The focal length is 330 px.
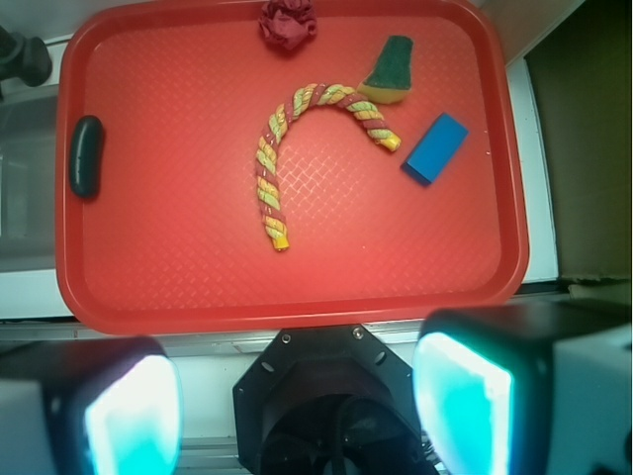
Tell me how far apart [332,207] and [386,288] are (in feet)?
0.280

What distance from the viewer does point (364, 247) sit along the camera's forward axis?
28.7cm

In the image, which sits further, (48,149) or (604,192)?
(48,149)

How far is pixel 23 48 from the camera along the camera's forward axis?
0.883 feet

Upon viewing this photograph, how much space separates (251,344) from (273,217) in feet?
0.371

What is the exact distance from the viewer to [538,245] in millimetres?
298

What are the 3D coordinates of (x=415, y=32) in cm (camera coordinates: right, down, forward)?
(11.2, -20.3, 30.3)

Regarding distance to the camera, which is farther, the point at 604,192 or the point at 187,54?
the point at 187,54

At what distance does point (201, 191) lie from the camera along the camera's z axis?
0.943ft

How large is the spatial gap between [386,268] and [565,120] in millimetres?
215

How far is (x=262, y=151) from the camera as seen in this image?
279 mm

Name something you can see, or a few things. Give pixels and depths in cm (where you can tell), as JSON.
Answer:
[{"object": "plain blue block", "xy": [435, 148], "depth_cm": 28.1}, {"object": "green sponge", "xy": [389, 70], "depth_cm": 27.1}, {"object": "braided rope toy", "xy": [273, 163]}, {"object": "red tray", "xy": [297, 307], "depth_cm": 27.9}, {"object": "crumpled red cloth", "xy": [287, 25], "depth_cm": 26.8}]

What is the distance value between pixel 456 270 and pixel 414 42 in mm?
220

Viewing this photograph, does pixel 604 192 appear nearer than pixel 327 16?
Yes

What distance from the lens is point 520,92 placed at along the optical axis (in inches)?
12.07

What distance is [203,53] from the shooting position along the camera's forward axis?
0.295m

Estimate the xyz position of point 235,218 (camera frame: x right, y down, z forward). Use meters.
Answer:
(-0.057, -0.021, 0.287)

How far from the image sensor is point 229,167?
28.9 centimetres
